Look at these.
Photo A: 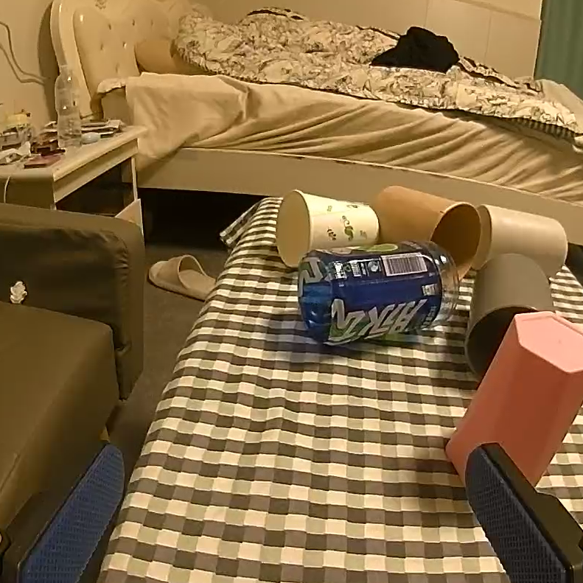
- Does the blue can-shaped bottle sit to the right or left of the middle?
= right
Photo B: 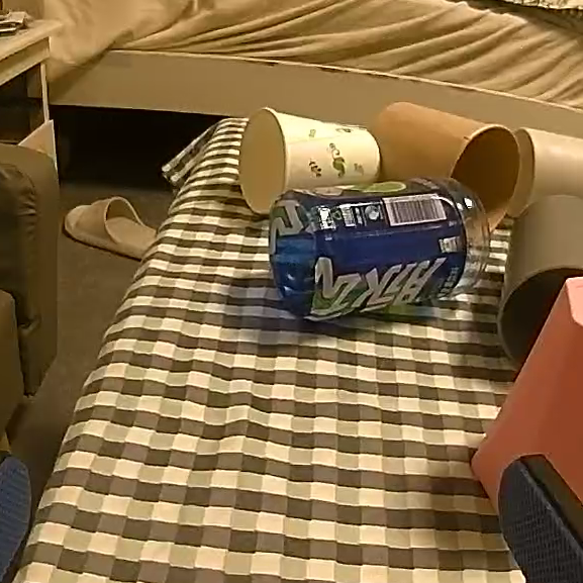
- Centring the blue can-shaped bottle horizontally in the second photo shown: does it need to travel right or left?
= left
